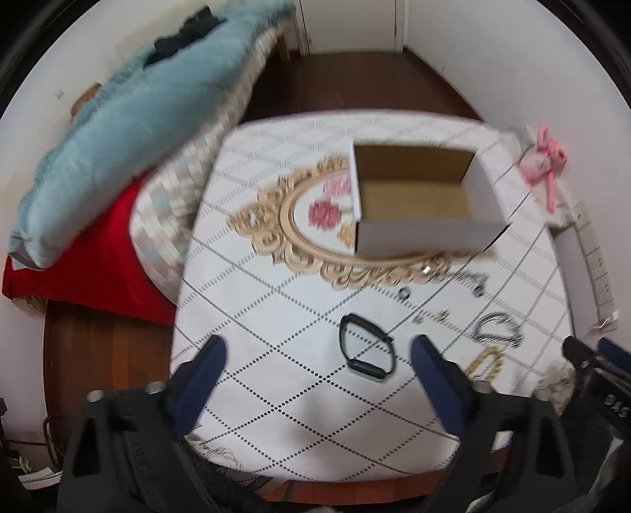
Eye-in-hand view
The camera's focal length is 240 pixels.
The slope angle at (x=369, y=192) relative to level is 2°.
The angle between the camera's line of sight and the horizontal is 64°.
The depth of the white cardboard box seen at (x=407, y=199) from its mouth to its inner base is 6.8 cm.
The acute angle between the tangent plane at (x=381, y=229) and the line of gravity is 1°.
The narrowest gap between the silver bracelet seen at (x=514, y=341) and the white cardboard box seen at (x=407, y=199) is 7.8 cm.
